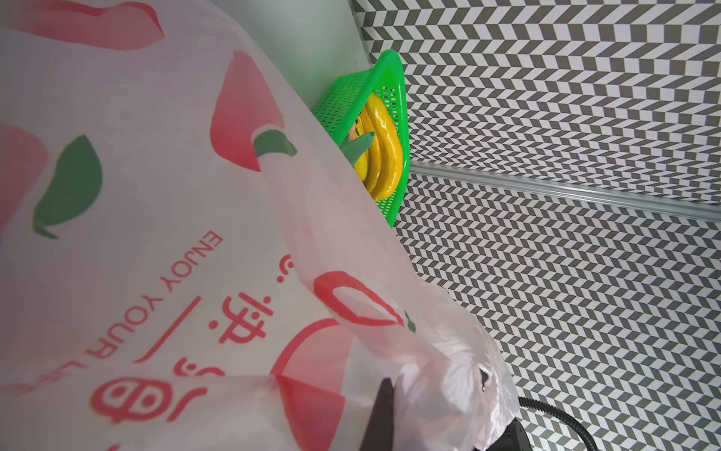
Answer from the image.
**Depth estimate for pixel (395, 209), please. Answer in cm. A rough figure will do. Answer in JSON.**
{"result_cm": 53}

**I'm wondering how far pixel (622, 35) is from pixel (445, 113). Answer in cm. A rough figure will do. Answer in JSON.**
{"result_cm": 34}

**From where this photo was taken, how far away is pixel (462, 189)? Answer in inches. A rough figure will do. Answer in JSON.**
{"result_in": 36}

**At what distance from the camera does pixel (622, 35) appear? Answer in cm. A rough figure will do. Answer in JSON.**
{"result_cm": 38}

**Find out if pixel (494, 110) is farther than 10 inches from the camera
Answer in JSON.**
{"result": true}

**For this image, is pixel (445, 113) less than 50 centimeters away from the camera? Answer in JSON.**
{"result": false}

